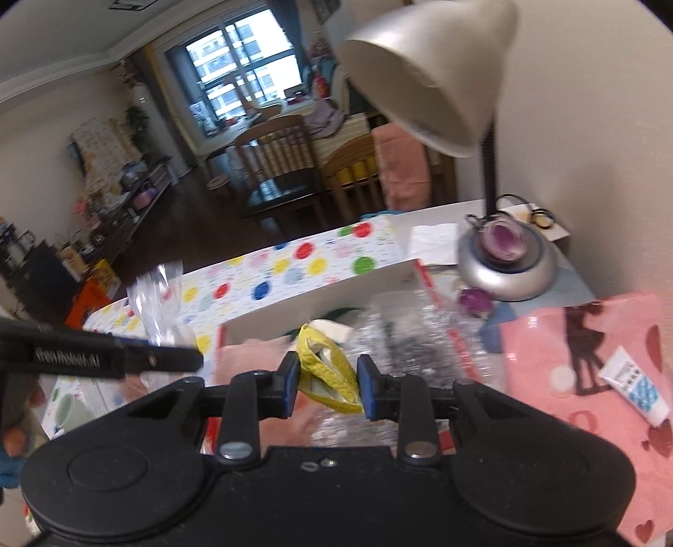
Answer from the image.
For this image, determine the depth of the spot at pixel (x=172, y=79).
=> Somewhere near 351 cm.
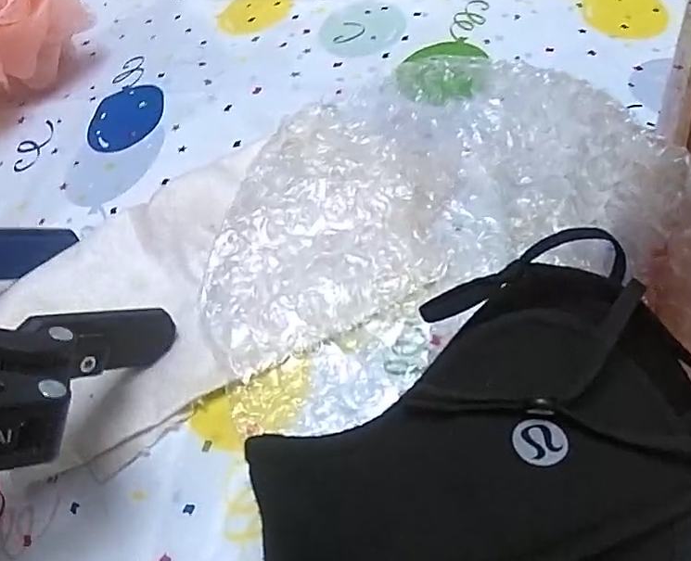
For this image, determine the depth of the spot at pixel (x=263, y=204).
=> Somewhere near 24 cm.
